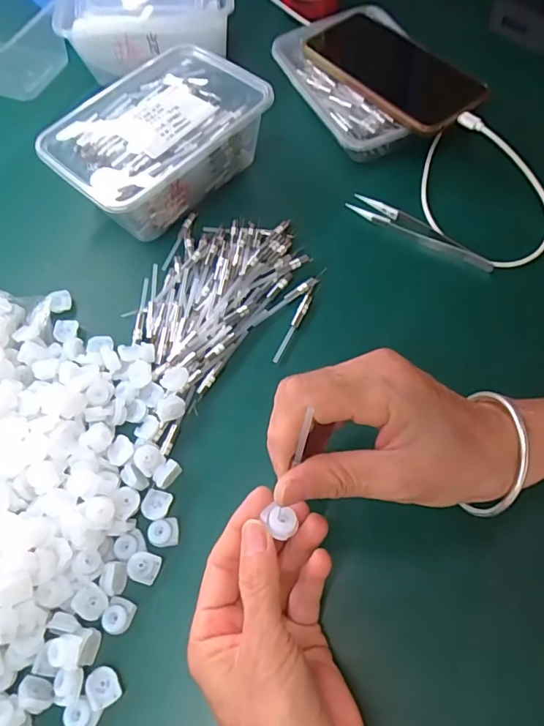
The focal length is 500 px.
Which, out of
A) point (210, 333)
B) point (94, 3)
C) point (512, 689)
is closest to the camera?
point (512, 689)

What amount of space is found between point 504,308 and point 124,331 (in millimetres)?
291

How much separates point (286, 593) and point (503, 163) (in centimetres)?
36.4

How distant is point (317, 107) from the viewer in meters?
0.447

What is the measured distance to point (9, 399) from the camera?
33.1 centimetres

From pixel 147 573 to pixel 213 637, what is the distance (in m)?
0.073

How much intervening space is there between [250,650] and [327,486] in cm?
7.8

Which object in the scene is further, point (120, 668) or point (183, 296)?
point (183, 296)

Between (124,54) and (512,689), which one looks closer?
(512,689)

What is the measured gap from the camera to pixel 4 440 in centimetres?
30.9

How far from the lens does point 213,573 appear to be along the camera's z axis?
0.253 m

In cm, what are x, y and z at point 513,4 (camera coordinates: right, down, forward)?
(24.4, -36.1, 50.2)

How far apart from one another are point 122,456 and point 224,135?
25.2cm

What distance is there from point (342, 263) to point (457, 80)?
20.0cm

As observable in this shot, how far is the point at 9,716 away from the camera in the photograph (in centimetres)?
25.8

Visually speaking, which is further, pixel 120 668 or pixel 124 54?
pixel 124 54

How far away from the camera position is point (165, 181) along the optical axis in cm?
37.3

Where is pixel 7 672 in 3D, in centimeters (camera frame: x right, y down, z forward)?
(-14.2, 16.7, 26.7)

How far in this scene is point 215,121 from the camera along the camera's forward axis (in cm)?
39.8

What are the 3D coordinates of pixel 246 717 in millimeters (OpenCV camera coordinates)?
(-11, 147, 207)

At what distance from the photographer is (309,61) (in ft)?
1.543

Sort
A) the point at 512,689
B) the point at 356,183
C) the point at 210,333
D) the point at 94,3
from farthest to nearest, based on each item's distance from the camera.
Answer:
the point at 94,3
the point at 356,183
the point at 210,333
the point at 512,689

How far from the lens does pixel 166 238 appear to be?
1.376ft
